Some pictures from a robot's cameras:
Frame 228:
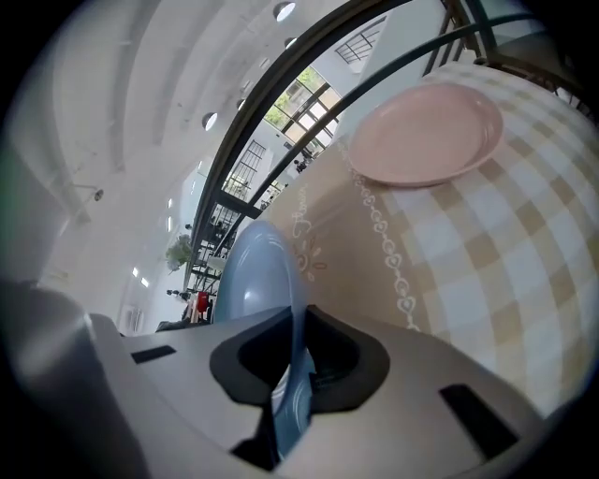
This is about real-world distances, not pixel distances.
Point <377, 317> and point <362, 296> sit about 31 millimeters from each other.
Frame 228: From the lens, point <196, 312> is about 1637 millimeters away.
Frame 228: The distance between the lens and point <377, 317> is 140 millimeters.
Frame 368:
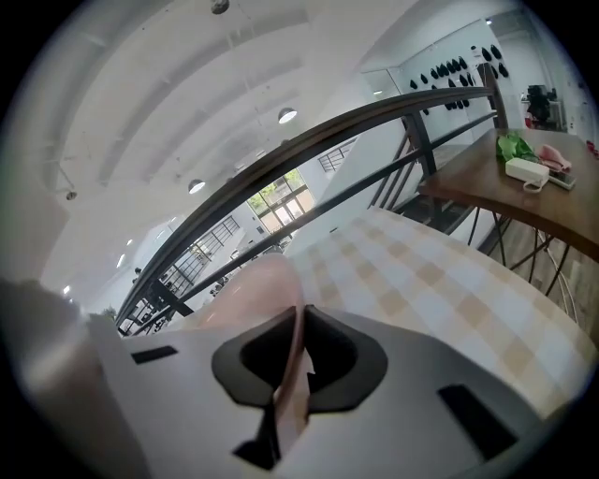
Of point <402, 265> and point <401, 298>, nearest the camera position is point <401, 298>.
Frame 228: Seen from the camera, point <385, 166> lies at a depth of 199 millimeters.
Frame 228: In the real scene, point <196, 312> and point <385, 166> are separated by 2514 millimeters, point to point.
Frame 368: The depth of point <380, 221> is 306 millimeters.
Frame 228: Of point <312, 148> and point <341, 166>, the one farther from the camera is point <312, 148>.
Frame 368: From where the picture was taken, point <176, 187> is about 4041 millimeters away.
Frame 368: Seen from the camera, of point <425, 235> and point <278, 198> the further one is point <278, 198>.
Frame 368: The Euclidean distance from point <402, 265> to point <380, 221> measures 150 millimeters.
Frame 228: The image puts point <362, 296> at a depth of 164 millimeters.
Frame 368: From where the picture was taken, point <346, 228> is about 374 millimeters away.
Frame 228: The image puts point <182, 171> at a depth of 3140 millimeters.
